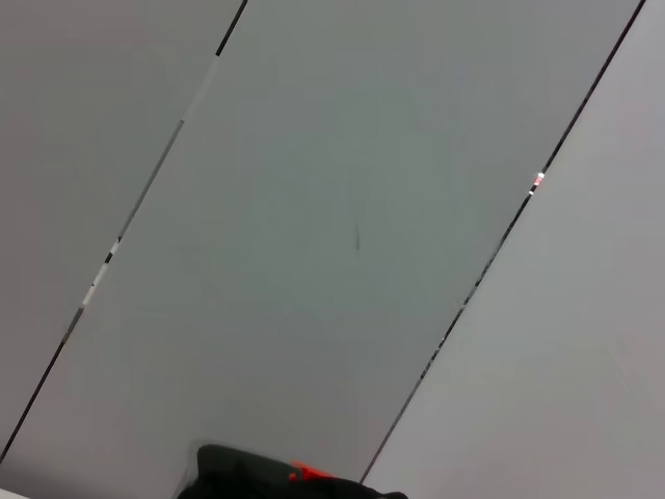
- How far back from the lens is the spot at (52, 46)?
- The spot at (52, 46) sits about 62.2 cm away.
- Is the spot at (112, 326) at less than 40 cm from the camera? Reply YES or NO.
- NO
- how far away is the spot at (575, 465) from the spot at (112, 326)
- roughly 55.8 cm
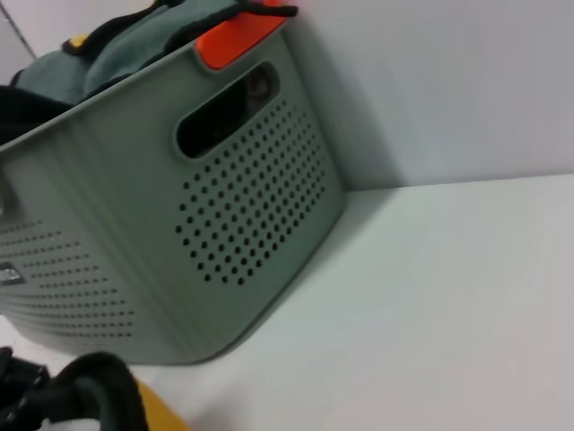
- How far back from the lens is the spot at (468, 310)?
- The spot at (468, 310) sits about 33.5 cm away.
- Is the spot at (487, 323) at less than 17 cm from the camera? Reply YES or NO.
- NO
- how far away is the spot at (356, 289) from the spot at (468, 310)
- roughly 9.3 cm
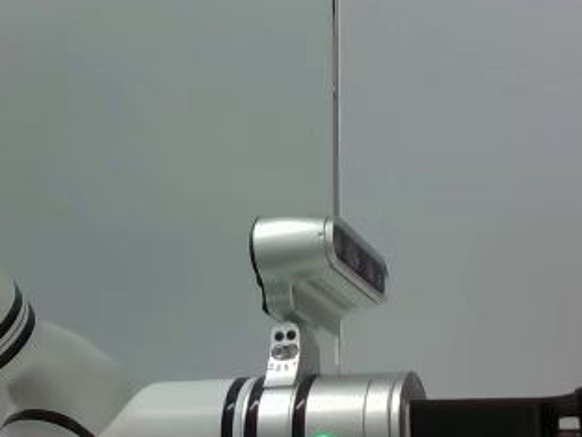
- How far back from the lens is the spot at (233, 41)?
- The spot at (233, 41) sits about 78.9 cm away.
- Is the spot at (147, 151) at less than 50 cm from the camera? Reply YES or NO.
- NO
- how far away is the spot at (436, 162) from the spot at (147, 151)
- roughly 20.5 cm
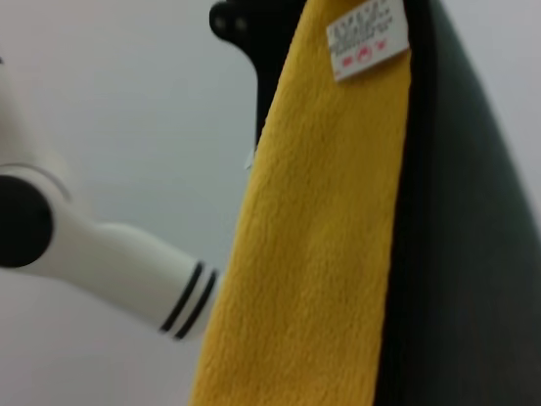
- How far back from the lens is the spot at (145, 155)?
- The spot at (145, 155) sits about 75.0 cm away.
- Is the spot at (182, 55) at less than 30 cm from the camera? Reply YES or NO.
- NO
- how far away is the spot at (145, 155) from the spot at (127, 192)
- roughly 5.1 cm
